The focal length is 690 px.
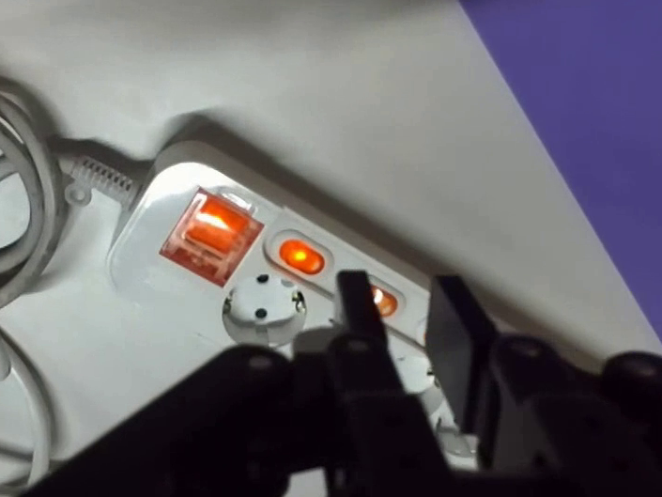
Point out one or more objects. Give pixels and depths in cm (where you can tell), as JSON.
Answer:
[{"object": "white cord", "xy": [105, 178]}, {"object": "large orange switch", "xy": [214, 230], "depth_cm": 29.0}, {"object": "end button", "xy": [302, 256], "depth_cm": 30.3}]

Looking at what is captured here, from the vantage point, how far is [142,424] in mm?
101

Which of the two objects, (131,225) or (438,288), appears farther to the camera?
(131,225)

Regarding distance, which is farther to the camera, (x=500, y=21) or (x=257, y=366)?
(x=500, y=21)

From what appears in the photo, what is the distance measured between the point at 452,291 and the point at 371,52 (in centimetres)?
18.4

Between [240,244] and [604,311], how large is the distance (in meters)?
0.215

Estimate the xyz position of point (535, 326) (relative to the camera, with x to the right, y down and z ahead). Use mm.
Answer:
(111, 43, 387)

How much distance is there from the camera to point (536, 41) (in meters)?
0.327

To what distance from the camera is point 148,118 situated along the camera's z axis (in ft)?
1.008

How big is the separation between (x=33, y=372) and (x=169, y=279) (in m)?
0.112

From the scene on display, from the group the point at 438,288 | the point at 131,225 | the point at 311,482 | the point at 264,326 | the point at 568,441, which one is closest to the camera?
the point at 568,441

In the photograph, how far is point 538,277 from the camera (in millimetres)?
375

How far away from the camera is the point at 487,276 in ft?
1.213

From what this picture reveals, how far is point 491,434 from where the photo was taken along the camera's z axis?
135 mm

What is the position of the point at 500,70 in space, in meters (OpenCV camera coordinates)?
(0.078, -0.083, 0.329)

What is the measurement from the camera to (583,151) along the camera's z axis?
353 millimetres

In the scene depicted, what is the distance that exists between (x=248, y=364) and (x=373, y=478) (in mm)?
38

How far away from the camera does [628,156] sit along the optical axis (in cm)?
35.8
